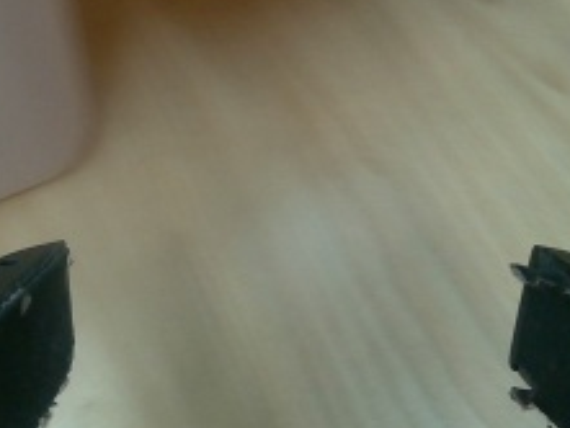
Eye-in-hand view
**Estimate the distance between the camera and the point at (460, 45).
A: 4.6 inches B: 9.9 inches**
B

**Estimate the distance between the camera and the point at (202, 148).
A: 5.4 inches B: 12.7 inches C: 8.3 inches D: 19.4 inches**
C

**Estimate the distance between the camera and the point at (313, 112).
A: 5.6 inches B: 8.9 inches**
B

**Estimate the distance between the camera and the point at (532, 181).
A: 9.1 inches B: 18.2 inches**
A

